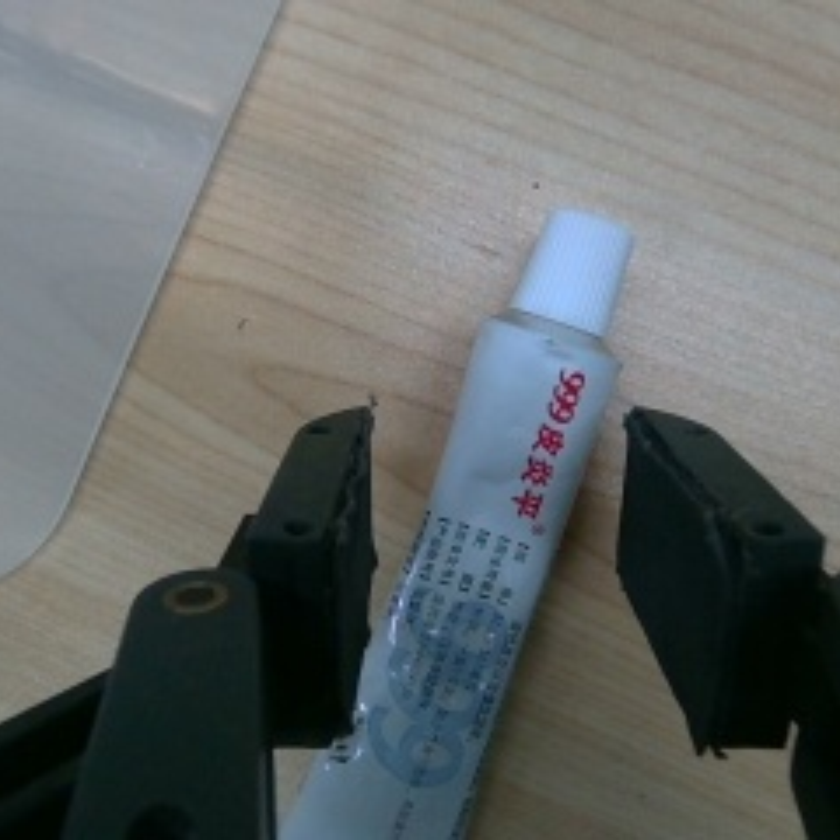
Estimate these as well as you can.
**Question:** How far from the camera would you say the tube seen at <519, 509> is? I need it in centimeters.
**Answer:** 10.9

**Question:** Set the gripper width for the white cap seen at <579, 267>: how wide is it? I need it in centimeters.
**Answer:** 1.3

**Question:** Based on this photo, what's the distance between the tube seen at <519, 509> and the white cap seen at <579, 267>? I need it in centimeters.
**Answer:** 3.7

